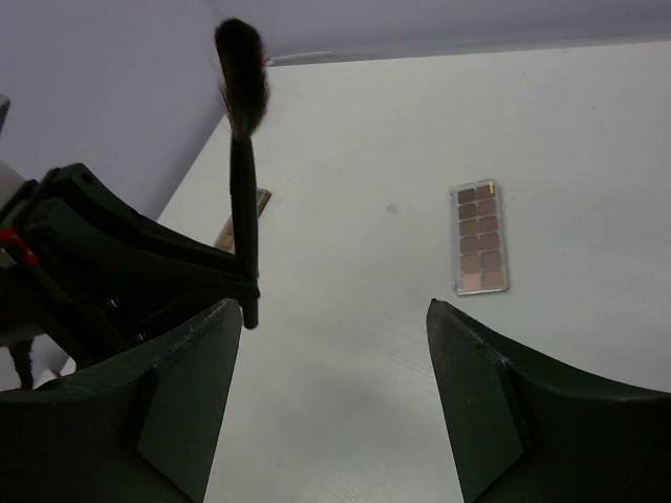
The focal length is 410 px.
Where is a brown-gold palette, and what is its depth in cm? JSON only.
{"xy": [478, 245], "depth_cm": 43.0}
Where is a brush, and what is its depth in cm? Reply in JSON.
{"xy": [238, 42], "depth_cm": 16.6}
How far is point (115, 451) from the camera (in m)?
0.07
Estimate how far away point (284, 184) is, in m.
0.64
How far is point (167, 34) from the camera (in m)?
0.76
